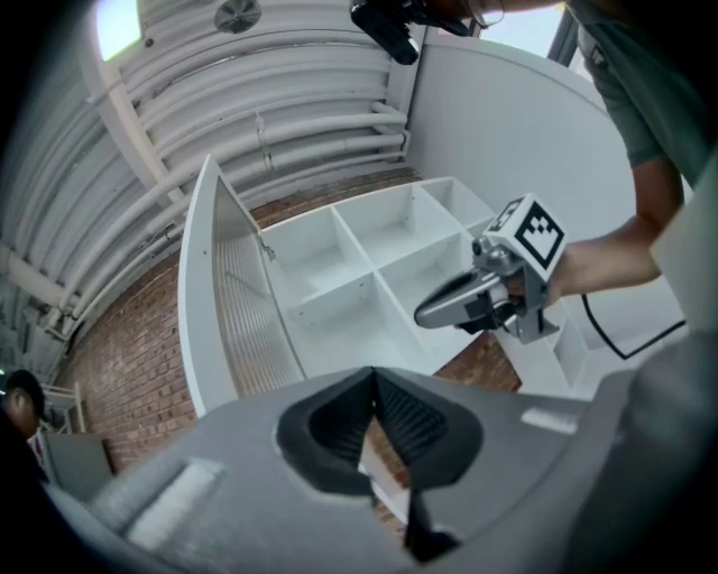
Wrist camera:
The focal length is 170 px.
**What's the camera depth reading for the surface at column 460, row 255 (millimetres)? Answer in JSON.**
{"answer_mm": 698}

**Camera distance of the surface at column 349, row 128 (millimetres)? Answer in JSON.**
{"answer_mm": 970}

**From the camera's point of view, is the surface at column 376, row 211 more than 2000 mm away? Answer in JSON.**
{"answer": false}

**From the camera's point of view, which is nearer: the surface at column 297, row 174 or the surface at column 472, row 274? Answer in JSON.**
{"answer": "surface at column 472, row 274"}

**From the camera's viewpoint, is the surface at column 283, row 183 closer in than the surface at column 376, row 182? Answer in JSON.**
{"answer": true}

